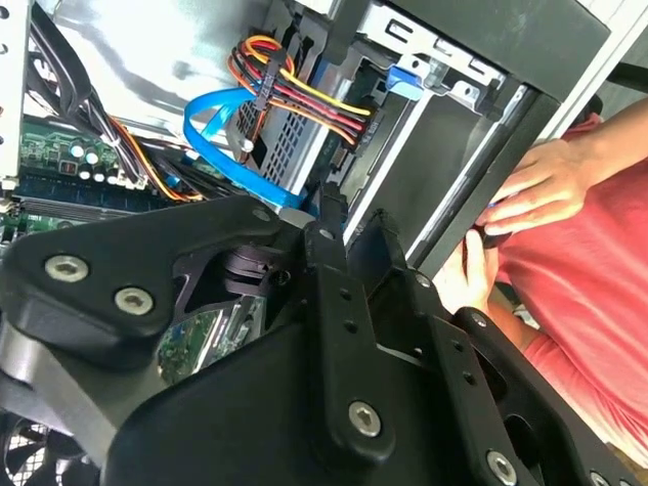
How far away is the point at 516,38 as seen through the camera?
170mm

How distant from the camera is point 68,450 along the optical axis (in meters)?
0.315

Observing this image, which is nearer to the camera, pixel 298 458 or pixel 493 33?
pixel 298 458

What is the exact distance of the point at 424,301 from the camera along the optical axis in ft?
0.370

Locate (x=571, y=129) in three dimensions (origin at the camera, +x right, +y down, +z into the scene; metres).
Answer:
(0.346, -0.159, 0.563)

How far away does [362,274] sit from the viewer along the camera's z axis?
0.468ft

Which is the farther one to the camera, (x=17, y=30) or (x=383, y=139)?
(x=383, y=139)

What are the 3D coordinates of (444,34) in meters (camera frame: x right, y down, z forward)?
(0.047, -0.082, 0.158)

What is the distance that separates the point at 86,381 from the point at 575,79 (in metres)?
0.231

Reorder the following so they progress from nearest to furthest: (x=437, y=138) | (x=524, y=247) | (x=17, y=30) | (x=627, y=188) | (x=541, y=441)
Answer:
(x=541, y=441), (x=17, y=30), (x=437, y=138), (x=627, y=188), (x=524, y=247)

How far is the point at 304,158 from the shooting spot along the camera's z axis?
0.206m

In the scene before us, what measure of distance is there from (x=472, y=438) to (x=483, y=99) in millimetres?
174

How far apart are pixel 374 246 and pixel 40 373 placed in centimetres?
10.4

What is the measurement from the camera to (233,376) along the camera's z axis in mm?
68

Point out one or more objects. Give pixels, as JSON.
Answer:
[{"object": "blue flat cable", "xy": [218, 155]}]

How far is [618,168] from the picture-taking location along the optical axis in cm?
50.7

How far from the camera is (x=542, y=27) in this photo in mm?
171

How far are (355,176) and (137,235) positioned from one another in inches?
5.68
